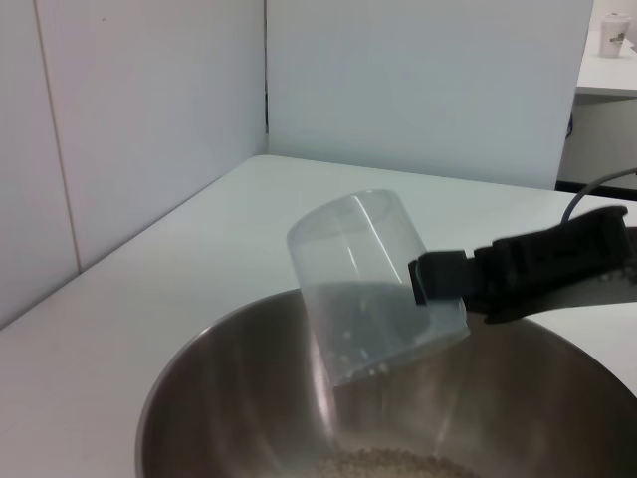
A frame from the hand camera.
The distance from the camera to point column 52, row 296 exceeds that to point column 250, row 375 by 18.2 cm.
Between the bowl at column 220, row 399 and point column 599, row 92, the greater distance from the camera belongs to point column 599, row 92.
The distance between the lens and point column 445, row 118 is 77.3 cm.
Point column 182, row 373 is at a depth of 28.8 cm.
